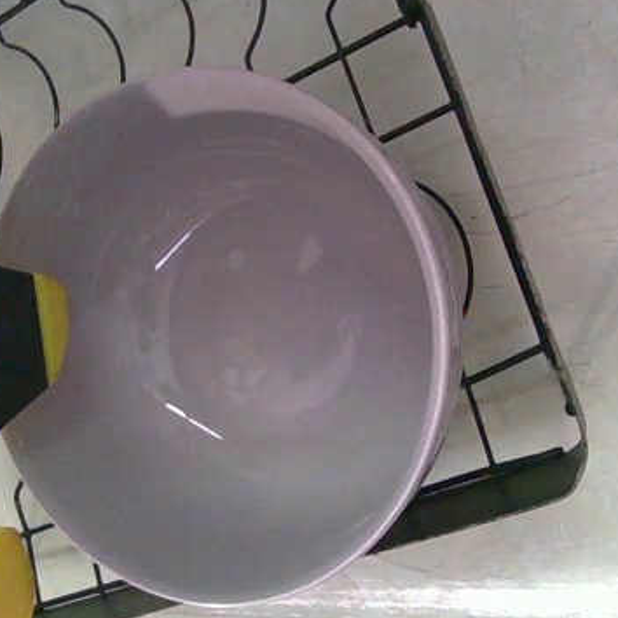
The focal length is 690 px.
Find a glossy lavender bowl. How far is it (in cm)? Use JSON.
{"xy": [243, 418], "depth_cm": 25.6}
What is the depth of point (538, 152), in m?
0.254
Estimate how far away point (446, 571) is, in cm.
27.0
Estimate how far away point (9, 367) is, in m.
0.185
